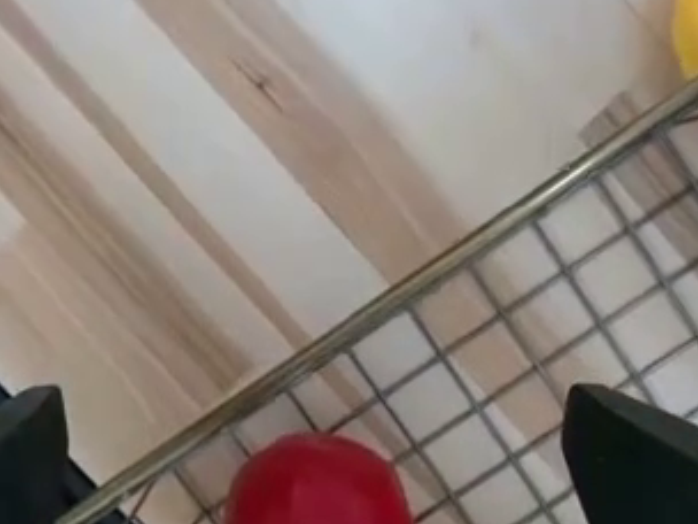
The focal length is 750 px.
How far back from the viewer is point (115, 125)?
0.28m

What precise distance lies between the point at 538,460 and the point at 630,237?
9.2cm

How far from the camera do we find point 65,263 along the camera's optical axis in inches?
10.93

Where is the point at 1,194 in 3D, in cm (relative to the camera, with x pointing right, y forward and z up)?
(-13.3, 27.3, 2.6)

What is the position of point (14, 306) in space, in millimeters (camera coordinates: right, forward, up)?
(-130, 277, -17)

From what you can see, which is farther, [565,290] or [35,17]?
[565,290]

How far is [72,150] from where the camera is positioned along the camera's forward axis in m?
0.27

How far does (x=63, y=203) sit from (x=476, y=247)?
176 millimetres

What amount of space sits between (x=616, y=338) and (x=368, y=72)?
13.8 cm

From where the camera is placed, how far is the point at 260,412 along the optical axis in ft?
0.95

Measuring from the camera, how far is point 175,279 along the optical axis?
28.2 cm

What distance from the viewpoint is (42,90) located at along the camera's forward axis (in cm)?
27.1

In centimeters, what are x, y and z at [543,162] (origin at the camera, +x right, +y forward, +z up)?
(7.1, 29.2, 3.7)

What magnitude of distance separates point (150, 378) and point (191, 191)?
2.92 inches

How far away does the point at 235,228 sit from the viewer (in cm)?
28.3

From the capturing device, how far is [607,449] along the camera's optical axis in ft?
0.33

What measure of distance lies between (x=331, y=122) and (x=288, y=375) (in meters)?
0.14

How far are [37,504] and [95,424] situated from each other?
20.7cm

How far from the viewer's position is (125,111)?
27.5cm

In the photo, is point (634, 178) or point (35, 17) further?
point (634, 178)
